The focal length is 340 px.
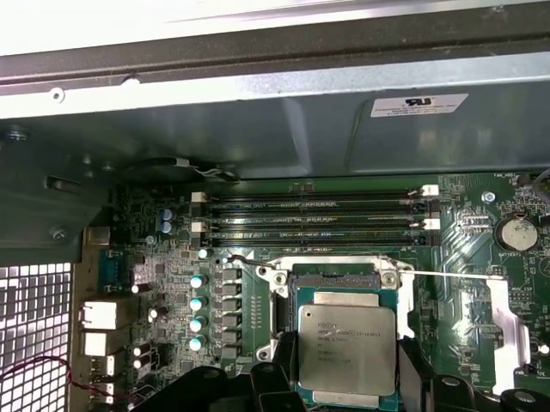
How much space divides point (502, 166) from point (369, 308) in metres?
0.136

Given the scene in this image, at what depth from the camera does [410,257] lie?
0.219 m

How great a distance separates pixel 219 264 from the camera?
0.779 feet

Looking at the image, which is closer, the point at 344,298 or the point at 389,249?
the point at 344,298

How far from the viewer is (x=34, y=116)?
0.098 m

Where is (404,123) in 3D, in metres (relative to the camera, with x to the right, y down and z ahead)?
(0.053, -0.036, 0.138)

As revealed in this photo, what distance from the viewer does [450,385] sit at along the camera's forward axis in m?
0.096

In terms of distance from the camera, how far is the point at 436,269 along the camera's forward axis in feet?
0.709

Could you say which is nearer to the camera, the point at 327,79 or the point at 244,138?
the point at 327,79

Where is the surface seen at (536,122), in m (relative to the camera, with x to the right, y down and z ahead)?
(0.105, -0.036, 0.135)

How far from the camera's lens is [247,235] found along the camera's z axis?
0.236 metres

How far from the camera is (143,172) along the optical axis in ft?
0.713

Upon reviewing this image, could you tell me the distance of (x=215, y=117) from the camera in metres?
0.131

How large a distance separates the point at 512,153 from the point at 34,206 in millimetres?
244

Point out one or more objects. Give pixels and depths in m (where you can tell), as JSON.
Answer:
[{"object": "cpu cover", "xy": [504, 336], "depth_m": 0.162}, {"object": "fine wire locking lever", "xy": [447, 274]}]

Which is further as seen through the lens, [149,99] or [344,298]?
[344,298]

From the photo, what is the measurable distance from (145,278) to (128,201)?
0.059 meters

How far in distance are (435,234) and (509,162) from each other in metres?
0.061
